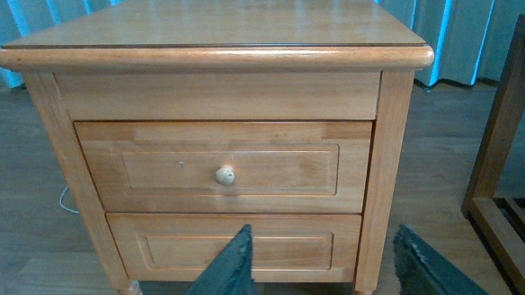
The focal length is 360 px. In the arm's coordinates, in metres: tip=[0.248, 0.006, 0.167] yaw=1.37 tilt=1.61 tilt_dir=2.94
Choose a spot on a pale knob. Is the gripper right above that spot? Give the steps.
Pale knob: pixel (225, 174)
Going straight down, the gripper lands: below the image
Gap right in the image ≈ -0.093 m
Gap up in the image ≈ 0.307 m
Image right, in the arm's axes = (cos(yaw), sin(yaw)) = (cos(1.37), sin(1.37)) = (0.199, 0.980)
Image up, in the arm's axes = (-sin(yaw), cos(yaw)) = (-0.980, 0.199)
Move = gap right × image right + gap up × image up = -0.093 × (0.199, 0.980) + 0.307 × (-0.980, 0.199) = (-0.319, -0.030) m
Goal = tip + move = (0.248, 0.006) + (-0.319, -0.030) = (-0.071, -0.024) m
Distance to move = √((-0.319)² + (-0.030)²) = 0.320 m
Lined up (within 0.02 m)? 0.320 ≥ 0.02, so no
